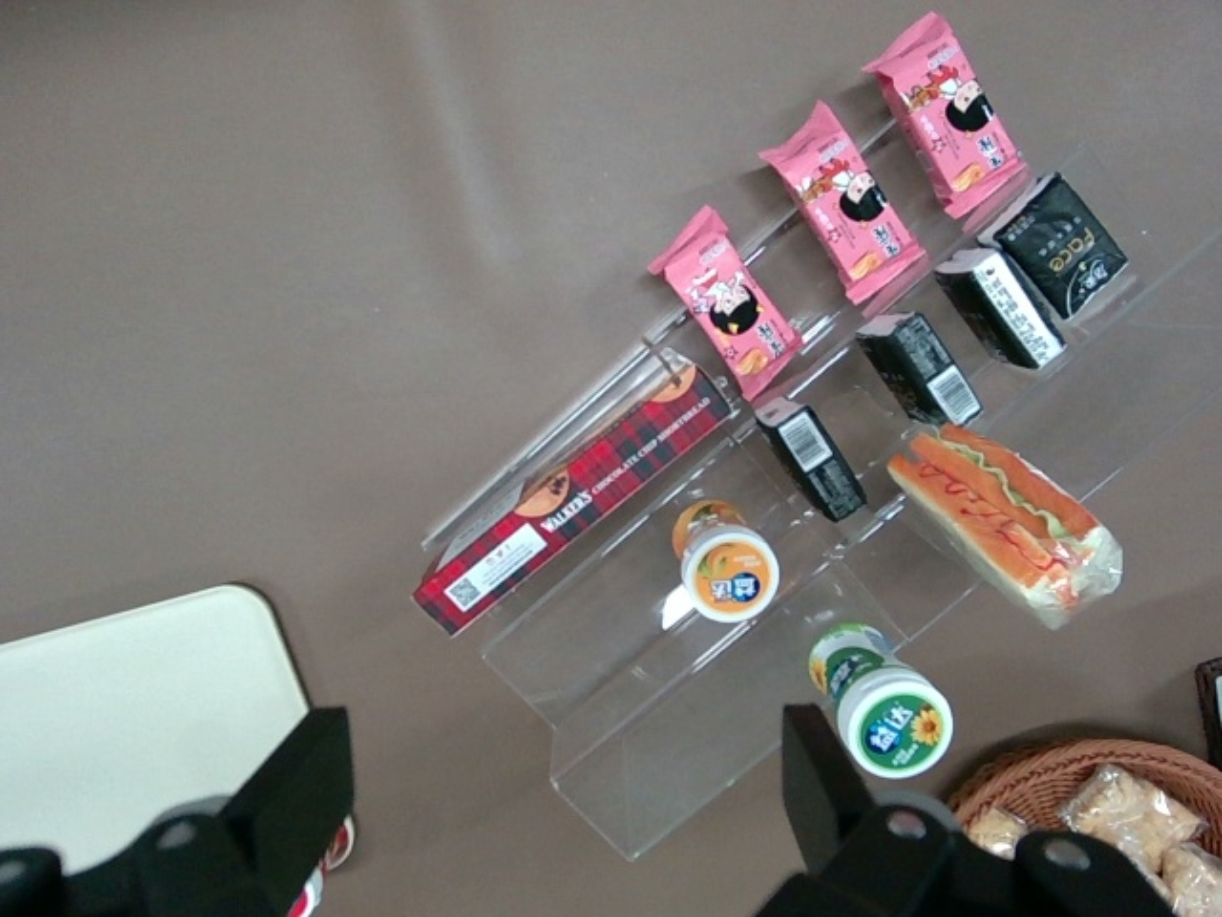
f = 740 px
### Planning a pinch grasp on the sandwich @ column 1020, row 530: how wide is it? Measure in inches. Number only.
2.2

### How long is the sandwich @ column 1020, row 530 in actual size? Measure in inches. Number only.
4.7

